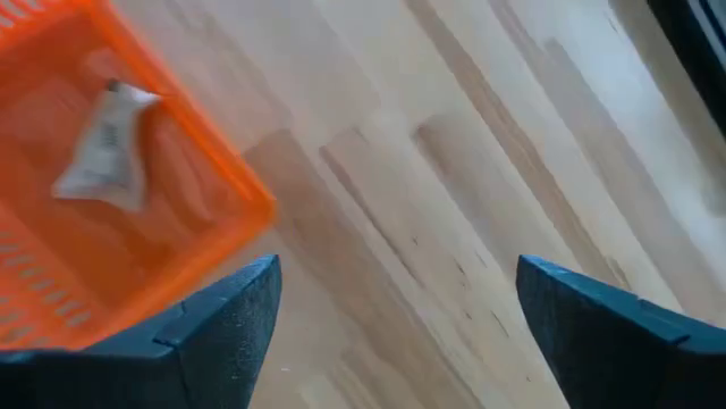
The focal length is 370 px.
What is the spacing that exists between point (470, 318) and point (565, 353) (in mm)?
140

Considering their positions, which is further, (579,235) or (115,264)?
(579,235)

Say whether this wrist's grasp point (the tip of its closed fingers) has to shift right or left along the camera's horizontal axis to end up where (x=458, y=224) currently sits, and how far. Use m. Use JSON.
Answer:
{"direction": "right", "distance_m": 0.043}

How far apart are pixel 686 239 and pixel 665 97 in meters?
0.097

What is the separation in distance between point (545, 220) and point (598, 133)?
0.067 meters

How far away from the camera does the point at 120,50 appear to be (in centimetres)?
17.7

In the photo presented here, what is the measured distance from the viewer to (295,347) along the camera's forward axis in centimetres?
20.0

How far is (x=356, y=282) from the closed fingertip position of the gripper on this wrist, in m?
0.101

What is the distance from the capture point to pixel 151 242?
0.182 meters

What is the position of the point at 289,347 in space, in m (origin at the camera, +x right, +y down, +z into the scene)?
(-0.042, 0.076, 0.199)

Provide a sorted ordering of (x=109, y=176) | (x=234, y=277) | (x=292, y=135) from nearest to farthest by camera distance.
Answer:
(x=234, y=277)
(x=109, y=176)
(x=292, y=135)

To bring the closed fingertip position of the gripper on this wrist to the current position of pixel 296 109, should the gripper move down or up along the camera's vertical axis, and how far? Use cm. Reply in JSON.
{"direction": "up", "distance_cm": 7.0}

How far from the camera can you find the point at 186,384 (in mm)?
61

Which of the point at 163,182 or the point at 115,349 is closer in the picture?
the point at 115,349

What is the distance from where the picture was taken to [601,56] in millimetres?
233

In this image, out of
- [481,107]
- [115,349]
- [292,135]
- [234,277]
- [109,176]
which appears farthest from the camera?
[481,107]

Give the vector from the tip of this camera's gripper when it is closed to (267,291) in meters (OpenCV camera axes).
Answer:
(-0.036, 0.003, -0.015)

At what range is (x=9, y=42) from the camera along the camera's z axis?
0.167m

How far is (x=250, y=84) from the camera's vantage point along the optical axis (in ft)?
0.633

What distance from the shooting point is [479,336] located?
0.221 m

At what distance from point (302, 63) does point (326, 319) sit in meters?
0.140

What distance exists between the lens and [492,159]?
0.221 m

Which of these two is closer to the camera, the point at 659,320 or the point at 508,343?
the point at 659,320

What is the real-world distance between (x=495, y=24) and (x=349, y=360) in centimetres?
21.3

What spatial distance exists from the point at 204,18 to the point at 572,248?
0.250 meters

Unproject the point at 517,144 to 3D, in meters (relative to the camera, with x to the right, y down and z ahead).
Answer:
(0.091, -0.037, 0.224)

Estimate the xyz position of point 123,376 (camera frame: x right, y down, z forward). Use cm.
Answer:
(-3.2, 2.2, 4.7)
